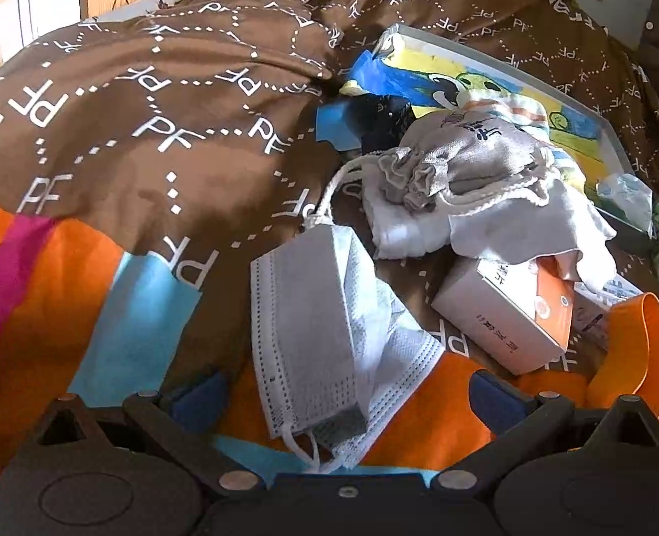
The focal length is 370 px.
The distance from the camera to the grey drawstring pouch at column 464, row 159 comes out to 21.7 cm.
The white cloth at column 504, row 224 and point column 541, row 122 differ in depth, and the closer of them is the white cloth at column 504, row 224.
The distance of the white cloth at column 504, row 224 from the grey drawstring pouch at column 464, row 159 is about 5.0 cm.
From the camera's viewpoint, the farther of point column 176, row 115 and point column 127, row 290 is point column 176, row 115.
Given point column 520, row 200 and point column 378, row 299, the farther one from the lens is point column 520, row 200.
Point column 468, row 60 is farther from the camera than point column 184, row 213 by 25.6 cm.
